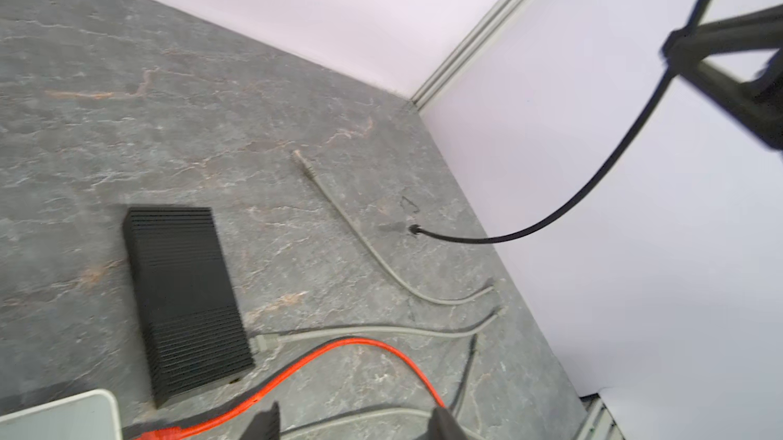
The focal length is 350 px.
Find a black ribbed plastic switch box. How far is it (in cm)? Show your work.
Location: (189, 314)
Endpoints: (169, 206), (205, 388)
Span in the image = √((205 − 169)² + (388 − 206)²) = 186 px
Real span ≈ 14.1 cm
Depth = focal length × real span ÷ span in the image = 350 × 14.1 ÷ 186 = 26.5 cm
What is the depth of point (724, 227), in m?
0.559
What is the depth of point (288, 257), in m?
0.382
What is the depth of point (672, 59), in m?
0.201
